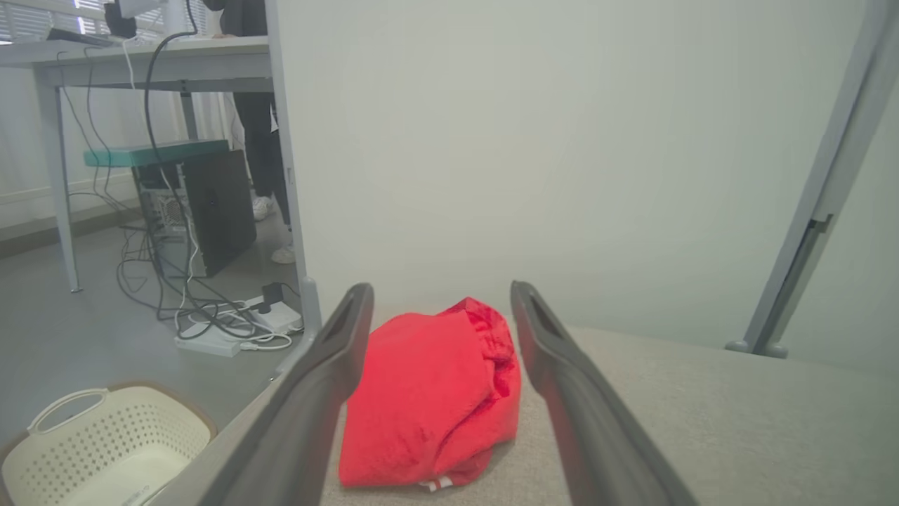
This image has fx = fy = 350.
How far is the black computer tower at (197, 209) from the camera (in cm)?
137.1
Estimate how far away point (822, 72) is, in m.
0.486
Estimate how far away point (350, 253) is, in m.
0.798
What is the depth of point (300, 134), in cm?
71.5
